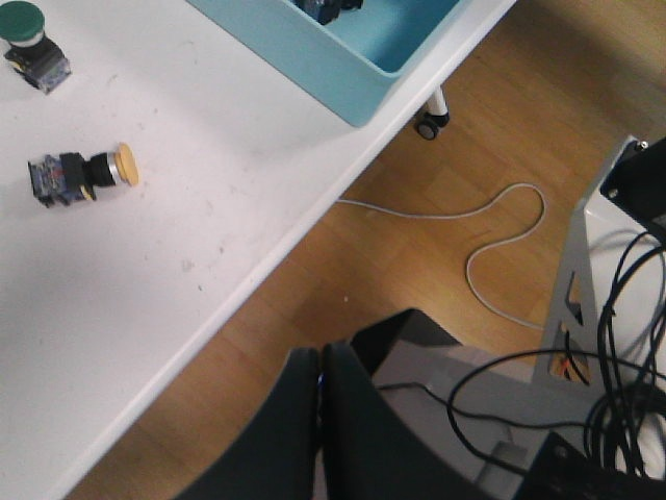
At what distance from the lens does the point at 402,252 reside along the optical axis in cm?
130.8

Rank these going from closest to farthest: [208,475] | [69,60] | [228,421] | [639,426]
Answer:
[208,475], [639,426], [69,60], [228,421]

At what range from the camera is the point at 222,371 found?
1.14 meters

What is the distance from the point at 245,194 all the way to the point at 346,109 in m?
0.12

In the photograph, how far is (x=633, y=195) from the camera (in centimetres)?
48.0

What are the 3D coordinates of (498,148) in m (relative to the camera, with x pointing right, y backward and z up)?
(0.471, -1.457, 0.223)

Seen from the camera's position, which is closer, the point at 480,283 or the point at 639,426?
the point at 639,426

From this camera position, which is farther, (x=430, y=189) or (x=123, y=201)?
(x=430, y=189)

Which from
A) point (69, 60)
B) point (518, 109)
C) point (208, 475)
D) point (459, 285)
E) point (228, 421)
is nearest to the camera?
point (208, 475)

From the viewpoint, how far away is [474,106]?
58.30 inches

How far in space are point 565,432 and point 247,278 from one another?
30.1 cm

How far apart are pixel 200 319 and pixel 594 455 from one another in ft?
1.09

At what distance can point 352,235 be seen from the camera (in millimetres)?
1294

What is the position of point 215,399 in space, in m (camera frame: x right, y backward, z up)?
(-0.258, -1.124, -0.378)

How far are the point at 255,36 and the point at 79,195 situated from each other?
8.25 inches

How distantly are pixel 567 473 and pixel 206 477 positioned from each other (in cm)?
39.9

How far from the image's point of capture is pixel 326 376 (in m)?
0.10

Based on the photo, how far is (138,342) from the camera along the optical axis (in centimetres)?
40.0

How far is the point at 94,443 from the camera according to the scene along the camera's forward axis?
376mm

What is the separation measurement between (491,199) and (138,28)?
1.12 meters

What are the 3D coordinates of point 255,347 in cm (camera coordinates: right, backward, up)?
(-17.9, -117.3, -27.6)

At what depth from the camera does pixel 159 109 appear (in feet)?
1.50

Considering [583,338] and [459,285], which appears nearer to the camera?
[583,338]
